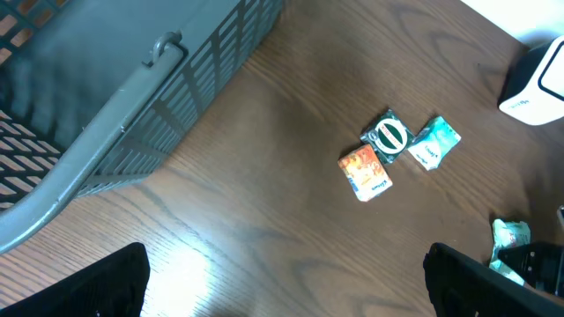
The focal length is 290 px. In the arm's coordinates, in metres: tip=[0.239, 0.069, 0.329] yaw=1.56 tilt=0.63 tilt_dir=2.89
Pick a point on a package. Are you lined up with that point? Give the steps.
Package: pixel (361, 166)
Where the gripper would land if lowered vertically: (244, 214)
Offset right in the image ~ 0.170 m
Offset up in the image ~ 0.073 m
Image right, in the arm's axes = (cos(yaw), sin(yaw)) = (cos(1.56), sin(1.56)) = (0.011, 1.000)
Image up, in the arm's axes = (-sin(yaw), cos(yaw)) = (-1.000, 0.011)
Move = offset right * image right + offset up * image up = 0.170 * (0.011, 1.000) + 0.073 * (-1.000, 0.011) = (-0.071, 0.171) m
Goal = tip + move = (0.239, 0.069) + (-0.071, 0.171) = (0.168, 0.240) m
Distance to move = sqrt((-0.071)**2 + 0.171**2) = 0.185 m
Lined up (within 0.02 m)? 0.185 >= 0.02, so no
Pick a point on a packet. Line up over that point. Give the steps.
Packet: pixel (437, 139)
Where the gripper would land if lowered vertically: (244, 214)
Offset right in the image ~ 0.298 m
Offset up in the image ~ 0.119 m
Image right, in the arm's axes = (cos(yaw), sin(yaw)) = (cos(1.56), sin(1.56)) = (0.011, 1.000)
Image up, in the arm's axes = (-sin(yaw), cos(yaw)) = (-1.000, 0.011)
Move = offset right * image right + offset up * image up = 0.298 * (0.011, 1.000) + 0.119 * (-1.000, 0.011) = (-0.116, 0.299) m
Goal = tip + move = (0.239, 0.069) + (-0.116, 0.299) = (0.123, 0.368) m
Distance to move = sqrt((-0.116)**2 + 0.299**2) = 0.321 m
Lined up before moving (within 0.02 m)? 0.321 >= 0.02, so no
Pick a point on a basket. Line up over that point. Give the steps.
Basket: pixel (124, 100)
Where the gripper would land if lowered vertically: (244, 214)
Offset right in the image ~ -0.086 m
Offset up in the image ~ 0.080 m
Image right, in the arm's axes = (cos(yaw), sin(yaw)) = (cos(1.56), sin(1.56)) = (0.011, 1.000)
Image up, in the arm's axes = (-sin(yaw), cos(yaw)) = (-1.000, 0.011)
Move = offset right * image right + offset up * image up = -0.086 * (0.011, 1.000) + 0.080 * (-1.000, 0.011) = (-0.081, -0.085) m
Goal = tip + move = (0.239, 0.069) + (-0.081, -0.085) = (0.158, -0.016) m
Distance to move = sqrt((-0.081)**2 + (-0.085)**2) = 0.117 m
Lined up before moving (within 0.02 m)? 0.117 >= 0.02, so no
